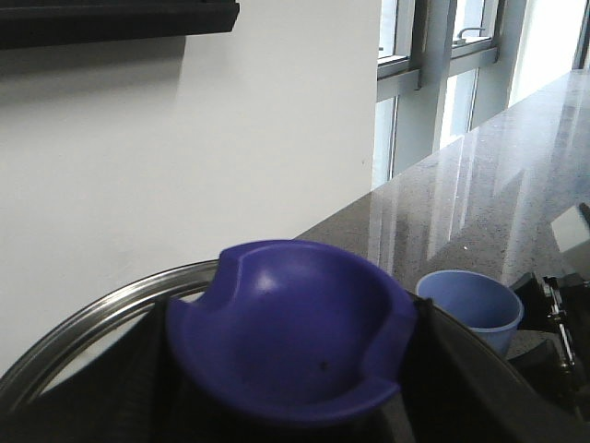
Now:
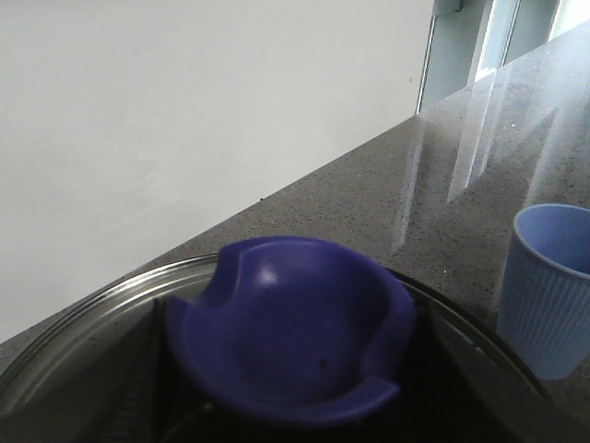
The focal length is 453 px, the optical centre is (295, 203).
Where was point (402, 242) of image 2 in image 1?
hidden
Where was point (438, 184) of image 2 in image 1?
[387, 253]
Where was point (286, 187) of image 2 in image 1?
hidden
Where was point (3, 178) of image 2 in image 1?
[5, 275]
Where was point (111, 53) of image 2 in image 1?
[94, 171]
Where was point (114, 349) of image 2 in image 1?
on the gripper
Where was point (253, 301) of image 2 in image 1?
moved
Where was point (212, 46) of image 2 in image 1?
[179, 156]
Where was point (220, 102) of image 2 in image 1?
[188, 198]
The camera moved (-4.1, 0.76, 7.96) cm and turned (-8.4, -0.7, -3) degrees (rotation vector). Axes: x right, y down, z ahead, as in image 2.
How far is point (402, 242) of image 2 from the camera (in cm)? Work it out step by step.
Match in image 1: hidden, so can't triangulate
Depth by eye ≈ 46.4 cm
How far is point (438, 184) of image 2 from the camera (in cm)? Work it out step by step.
Match in image 1: (387, 253)
Lens distortion: small
With the camera's turn undone = (387, 253) rotated by (8.4, 0.7, 3) degrees = (391, 191)
Disparity in x = 391 − 438 = -47 px
Pixels from centre = 391 − 295 = 96 px
Depth = (focal length × move right − pixels from centre × move ahead) ÷ disparity = (453 × (-4.1) − 96 × 7.96) ÷ (-47) = (-1857.3 − 764.16) ÷ (-47) = -2621.46 ÷ (-47) = 55.8 cm
